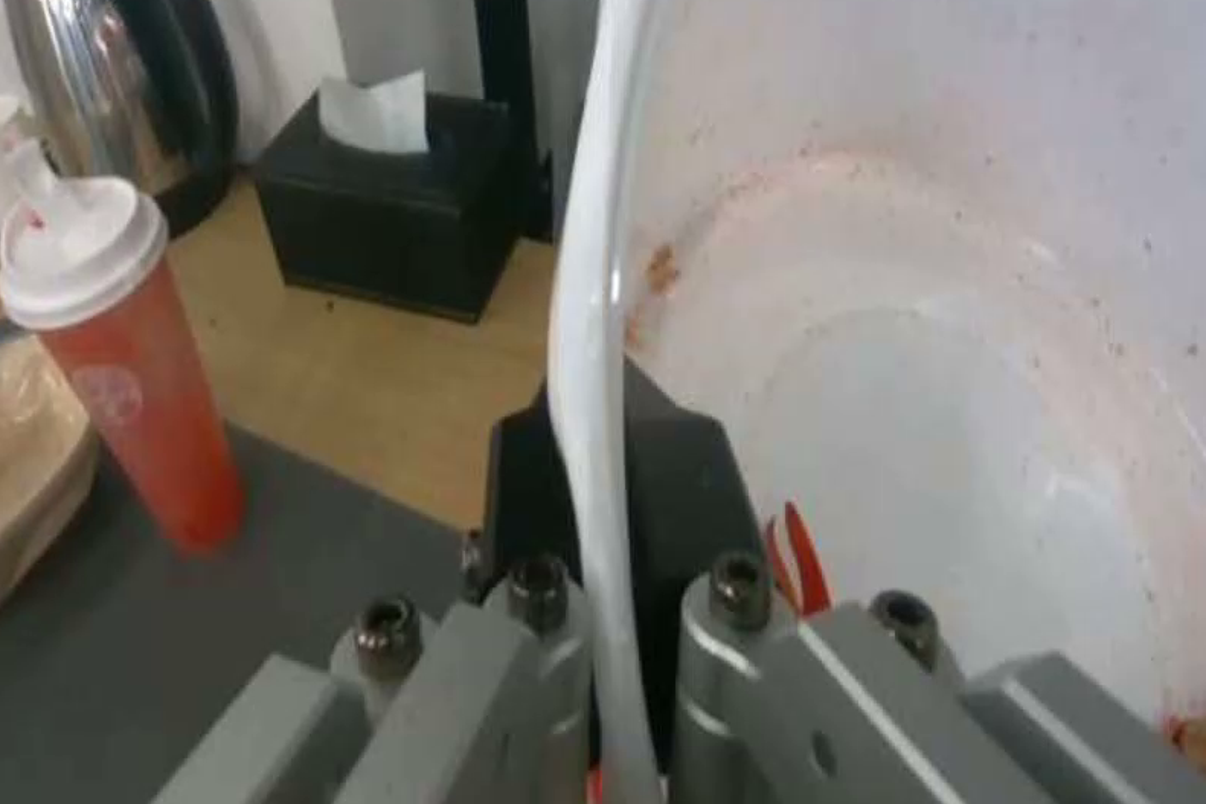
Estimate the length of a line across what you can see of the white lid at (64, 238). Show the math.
Real size ≈ 8.8 cm
Opposite edges: (0, 231), (163, 250)
Size in the image = √((163 - 0)² + (250 - 231)²) = 164 px
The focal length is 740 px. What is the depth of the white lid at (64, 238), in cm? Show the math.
Depth = focal length × real size / size in the image = 740 × 8.8 / 164 = 39.7 cm
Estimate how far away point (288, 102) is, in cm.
75.1
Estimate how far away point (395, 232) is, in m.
0.611
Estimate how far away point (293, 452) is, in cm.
56.8
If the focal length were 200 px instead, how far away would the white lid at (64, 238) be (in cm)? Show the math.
Depth = focal length × real size / size in the image = 200 × 8.8 / 164 = 10.7 cm
